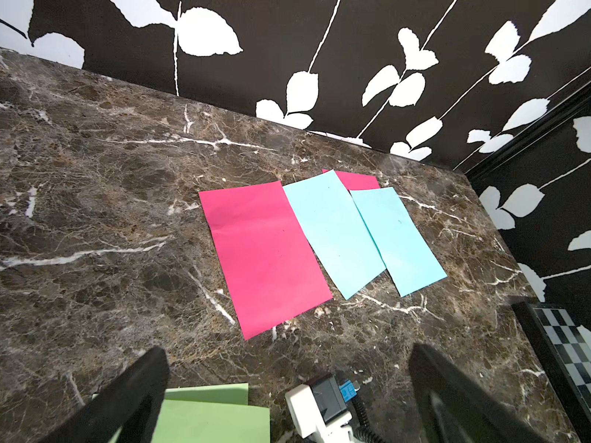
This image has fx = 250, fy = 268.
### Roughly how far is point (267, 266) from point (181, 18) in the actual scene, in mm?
403 mm

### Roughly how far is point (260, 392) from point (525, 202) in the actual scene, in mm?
870 mm

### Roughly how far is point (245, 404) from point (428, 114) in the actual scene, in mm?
682 mm

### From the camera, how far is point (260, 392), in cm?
28.4 cm

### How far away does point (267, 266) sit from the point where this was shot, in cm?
36.3 cm

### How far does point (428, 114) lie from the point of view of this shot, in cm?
62.8 cm

